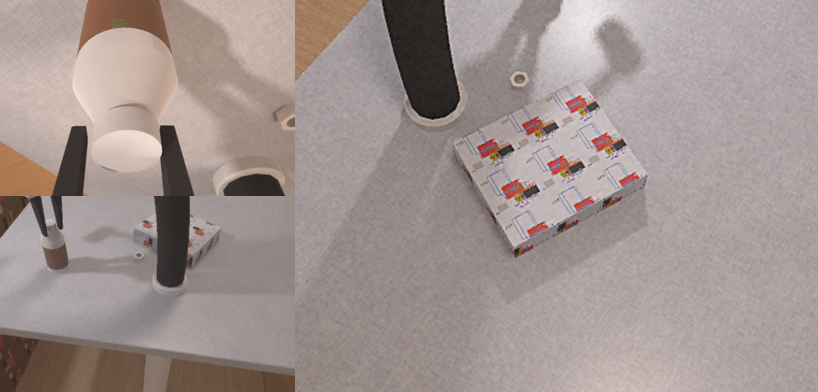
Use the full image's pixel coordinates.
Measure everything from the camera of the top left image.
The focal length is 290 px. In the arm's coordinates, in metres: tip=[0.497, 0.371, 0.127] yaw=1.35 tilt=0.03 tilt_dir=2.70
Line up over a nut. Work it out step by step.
Nut: at (290, 113)
Going straight down, the gripper lands at: (122, 85)
Offset right in the picture ≈ 0.174 m
Offset up in the picture ≈ -0.102 m
Picture right, in the arm's axes = (cos(yaw), sin(yaw)) = (cos(1.35), sin(1.35)) = (0.219, 0.976)
Picture up, in the arm's axes = (-sin(yaw), cos(yaw)) = (-0.976, 0.219)
Move = offset right × picture right + offset up × picture up = 0.174 × (0.219, 0.976) + (-0.102) × (-0.976, 0.219) = (0.138, 0.147) m
Target = tip + move = (0.497, 0.371) + (0.138, 0.147) = (0.635, 0.518) m
Length of the move = √(0.138² + 0.147²) = 0.202 m
Lined up before the move (within 0.02 m)? 0.202 ≥ 0.02, so no
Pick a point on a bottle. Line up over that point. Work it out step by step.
Bottle: at (124, 70)
Going straight down, the gripper lands at: (122, 85)
Offset right in the picture ≈ 0.000 m
Offset up in the picture ≈ 0.032 m
Picture right, in the arm's axes = (cos(yaw), sin(yaw)) = (cos(1.35), sin(1.35)) = (0.219, 0.976)
Picture up, in the arm's axes = (-sin(yaw), cos(yaw)) = (-0.976, 0.219)
Move = offset right × picture right + offset up × picture up = 0.000 × (0.219, 0.976) + 0.032 × (-0.976, 0.219) = (-0.031, 0.007) m
Target = tip + move = (0.497, 0.371) + (-0.031, 0.007) = (0.466, 0.378) m
Length of the move = √((-0.031)² + 0.007²) = 0.032 m
Lined up before the move (within 0.02 m)? 0.032 ≥ 0.02, so no
